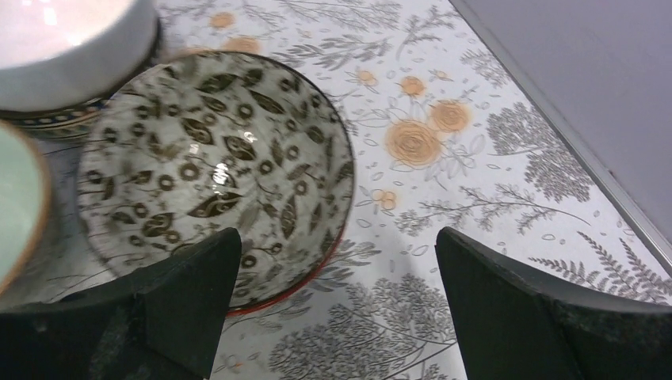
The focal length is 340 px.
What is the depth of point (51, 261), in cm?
19.3
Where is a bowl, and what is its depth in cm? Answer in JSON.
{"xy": [218, 150], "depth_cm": 19.1}
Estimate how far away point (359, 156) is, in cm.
24.1
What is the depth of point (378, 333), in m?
0.189
